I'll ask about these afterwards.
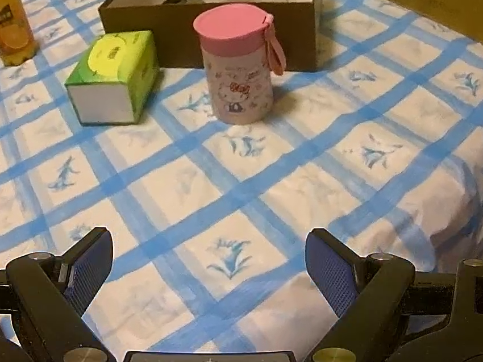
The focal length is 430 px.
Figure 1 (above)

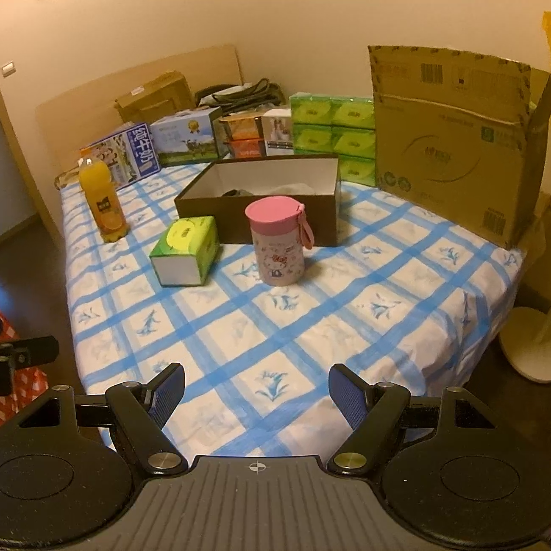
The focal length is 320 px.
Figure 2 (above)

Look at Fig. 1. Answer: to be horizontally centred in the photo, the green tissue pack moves right.
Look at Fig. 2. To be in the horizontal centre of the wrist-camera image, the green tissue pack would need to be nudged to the right.
